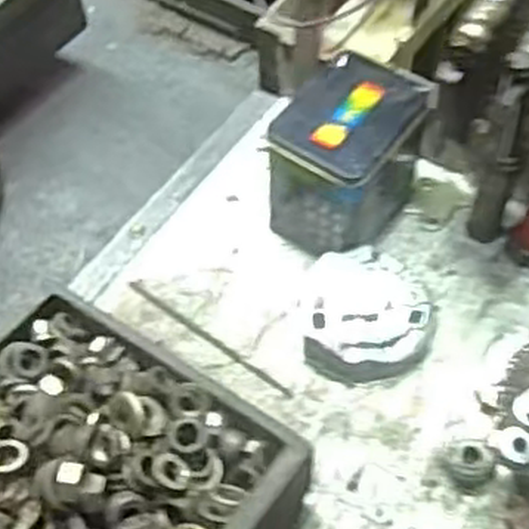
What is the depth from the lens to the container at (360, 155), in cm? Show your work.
Edge pixels: (349, 53), (349, 251)
Actual size across the view ≈ 17.4 cm
Size in the image = 251 - 53 = 198 px
Focal length ≈ 900 px
Depth = focal length × actual size / size in the image = 900 × 17.4 / 198 = 79.1 cm
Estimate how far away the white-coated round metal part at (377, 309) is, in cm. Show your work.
Edge pixels: (302, 315), (435, 315)
Actual size across the view ≈ 11.3 cm
Size in the image = 435 - 302 = 133 px
Depth = focal length × actual size / size in the image = 900 × 11.3 / 133 = 76.5 cm
